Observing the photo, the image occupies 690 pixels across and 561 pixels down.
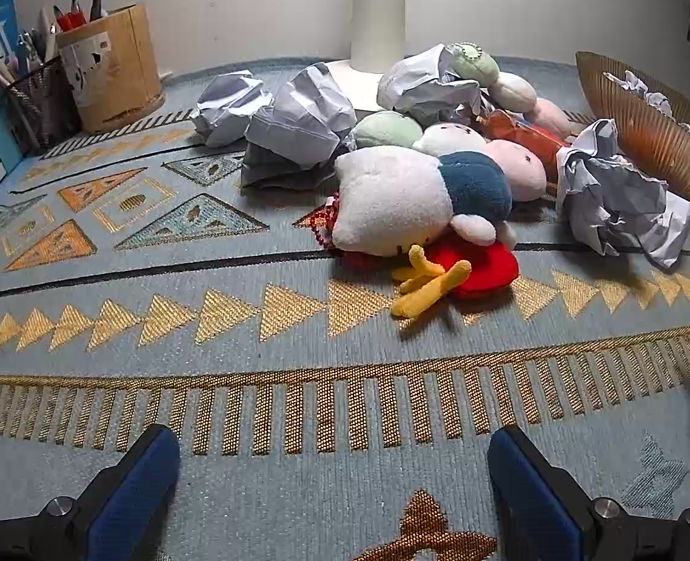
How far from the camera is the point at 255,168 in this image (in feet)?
0.63

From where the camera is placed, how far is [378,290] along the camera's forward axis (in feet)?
0.50

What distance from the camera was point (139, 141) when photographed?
26.6 centimetres

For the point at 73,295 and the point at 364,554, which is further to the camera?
the point at 73,295

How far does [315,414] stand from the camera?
11.7cm

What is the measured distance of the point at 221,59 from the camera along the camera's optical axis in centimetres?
34.4

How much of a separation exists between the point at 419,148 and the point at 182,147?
0.566ft

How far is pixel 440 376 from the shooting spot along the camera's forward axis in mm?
126

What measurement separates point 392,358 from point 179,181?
174 millimetres

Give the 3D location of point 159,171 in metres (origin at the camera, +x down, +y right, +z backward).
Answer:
(-0.078, -0.126, -0.227)

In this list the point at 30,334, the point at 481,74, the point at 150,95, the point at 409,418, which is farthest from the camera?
the point at 150,95

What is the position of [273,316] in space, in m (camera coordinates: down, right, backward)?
(0.014, -0.028, -0.144)

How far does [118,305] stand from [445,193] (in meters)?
0.15

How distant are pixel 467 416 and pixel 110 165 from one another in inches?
11.55

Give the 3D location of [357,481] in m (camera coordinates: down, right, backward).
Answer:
(0.061, 0.004, -0.102)

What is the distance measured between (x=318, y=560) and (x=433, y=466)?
0.05m

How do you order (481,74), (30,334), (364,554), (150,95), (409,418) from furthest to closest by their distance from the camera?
(150,95) → (481,74) → (30,334) → (409,418) → (364,554)

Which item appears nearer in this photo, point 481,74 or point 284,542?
point 284,542

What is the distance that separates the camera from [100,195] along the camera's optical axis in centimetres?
21.4

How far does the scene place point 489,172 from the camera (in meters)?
0.14

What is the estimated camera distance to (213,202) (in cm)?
19.7

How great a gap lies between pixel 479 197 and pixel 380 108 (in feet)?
0.45

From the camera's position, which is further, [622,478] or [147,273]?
[147,273]
